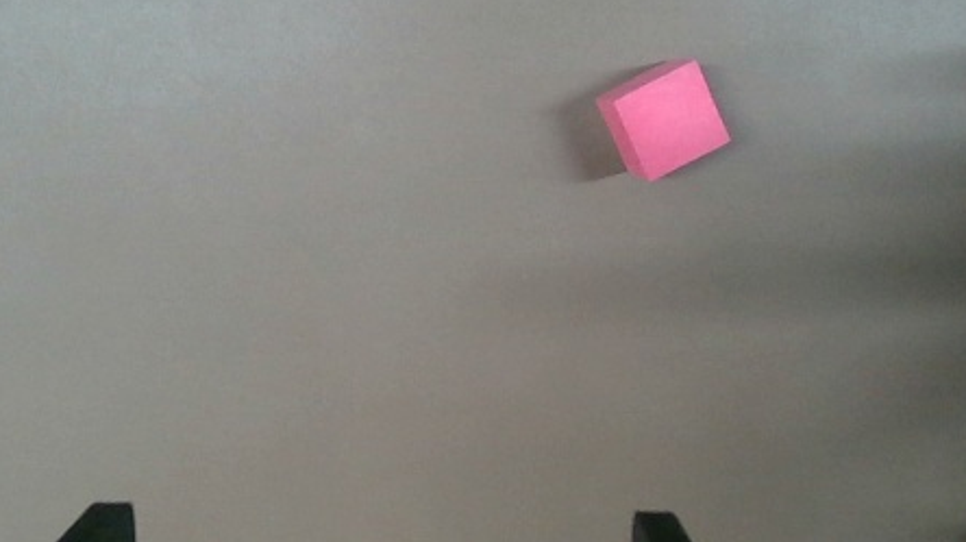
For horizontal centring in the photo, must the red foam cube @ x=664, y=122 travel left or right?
left
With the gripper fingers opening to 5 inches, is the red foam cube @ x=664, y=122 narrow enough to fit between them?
Yes.
